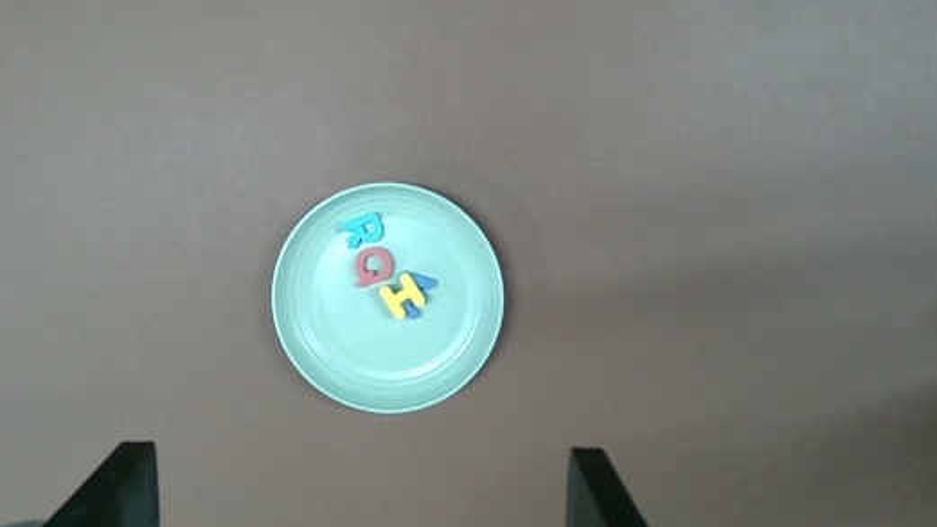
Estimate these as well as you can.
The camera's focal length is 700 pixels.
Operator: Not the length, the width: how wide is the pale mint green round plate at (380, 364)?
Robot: Maybe 19.8 cm.
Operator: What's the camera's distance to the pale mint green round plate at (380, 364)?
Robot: It's roughly 61.9 cm from the lens.
